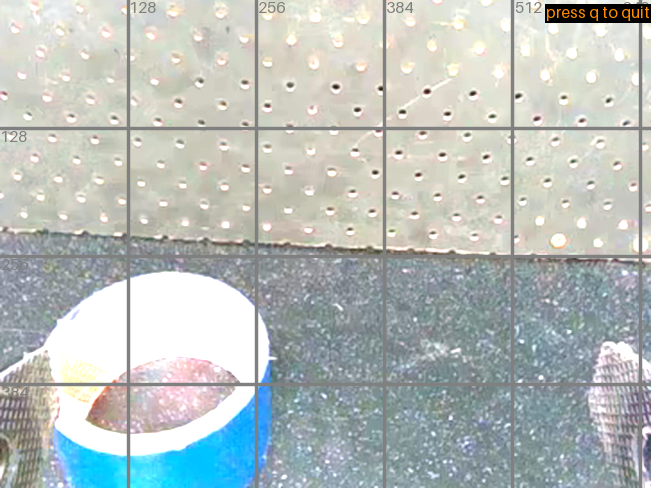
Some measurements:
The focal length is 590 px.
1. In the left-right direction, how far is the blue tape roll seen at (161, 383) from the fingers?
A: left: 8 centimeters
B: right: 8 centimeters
A
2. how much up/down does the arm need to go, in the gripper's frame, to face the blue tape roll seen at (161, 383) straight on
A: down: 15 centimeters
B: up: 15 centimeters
A
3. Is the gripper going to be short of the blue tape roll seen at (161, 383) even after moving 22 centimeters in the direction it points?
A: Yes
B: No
B
